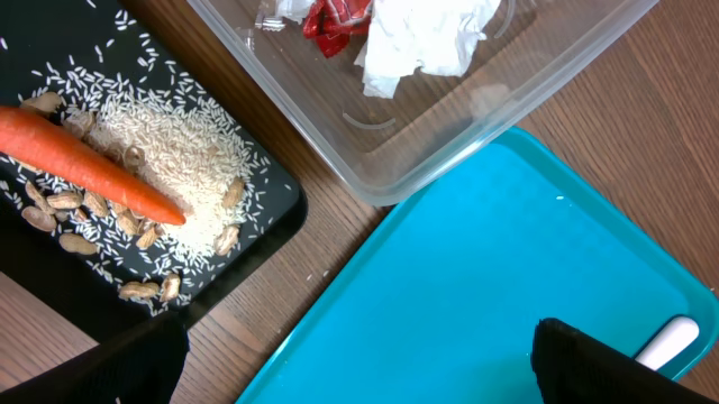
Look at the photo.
[request] Estimate how far the carrot @ <36, 140> sits to the left or right of the gripper tips. Measure in centimetres. Leave out the unit. Count right as positive.
[reply] -20.2
[request] The black tray @ <75, 26> is on the left or the right of the end effector?
[reply] left
[request] Work out whether, in its camera frame, the gripper shifts up or down to point straight at the black tray @ <75, 26>.
[reply] up
[request] Report the distance the carrot @ <36, 140> lies ahead of the fingertips along the gripper's heading. Measure in centimetres. Leave out the unit.
[reply] 14.9
[request] What's the image-vertical offset of the carrot @ <36, 140> from the gripper's line in the wrist camera in centimetres? Leave out the unit. Use signs: + is down.
[reply] -0.8
